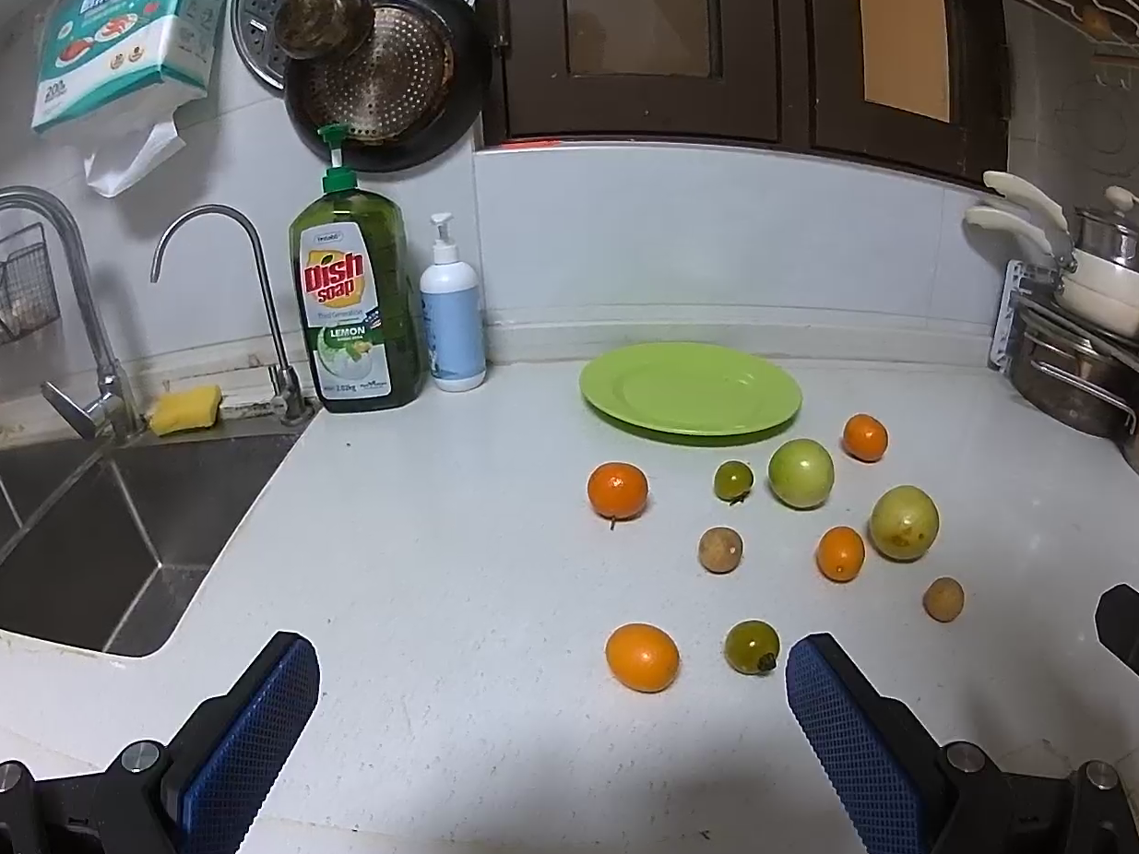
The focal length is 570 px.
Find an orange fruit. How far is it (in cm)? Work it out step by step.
Location: (643, 658)
Endpoints: (606, 657), (679, 657)
Size in the image = 679 - 606 = 73 px
True size ~ 3.6 cm
Distance from the camera = focal length * true size / size in the image = 570 * 3.6 / 73 = 28.1 cm
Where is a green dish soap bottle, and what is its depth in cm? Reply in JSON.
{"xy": [346, 239], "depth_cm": 46.9}
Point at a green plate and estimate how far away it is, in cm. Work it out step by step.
Location: (684, 388)
Endpoints: (580, 383), (801, 396)
Size in the image = sqrt((801 - 580)**2 + (396 - 383)**2) = 221 px
True size ~ 22.1 cm
Distance from the camera = focal length * true size / size in the image = 570 * 22.1 / 221 = 57.0 cm
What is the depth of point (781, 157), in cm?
53.8
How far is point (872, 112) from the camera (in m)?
0.546
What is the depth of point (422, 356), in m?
0.610
